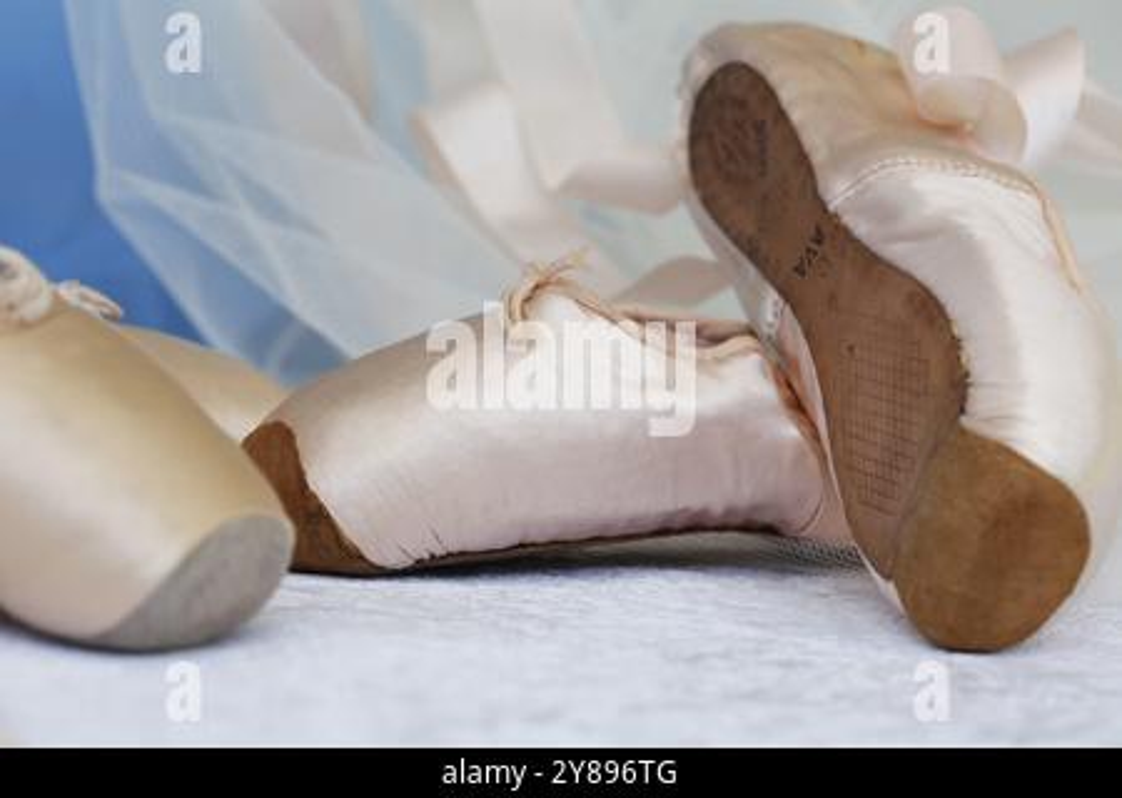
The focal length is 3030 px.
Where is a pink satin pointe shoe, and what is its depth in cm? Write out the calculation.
Pixel: (537, 442)
Opposite edges: (258, 457), (806, 422)
Span in pixels = √((806 - 258)² + (457 - 422)²) = 549 px
Real span ≈ 17.2 cm
Distance from the camera = focal length · real span / span in pixels = 3030 · 17.2 / 549 = 94.9 cm
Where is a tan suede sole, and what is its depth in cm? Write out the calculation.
Pixel: (888, 395)
Opposite edges: (709, 81), (1028, 634)
Span in pixels = √((1028 - 709)² + (634 - 81)²) = 638 px
Real span ≈ 18.7 cm
Distance from the camera = focal length · real span / span in pixels = 3030 · 18.7 / 638 = 88.8 cm
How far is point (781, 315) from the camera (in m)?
0.996
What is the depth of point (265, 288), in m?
1.172
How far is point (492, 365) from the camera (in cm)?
94.8
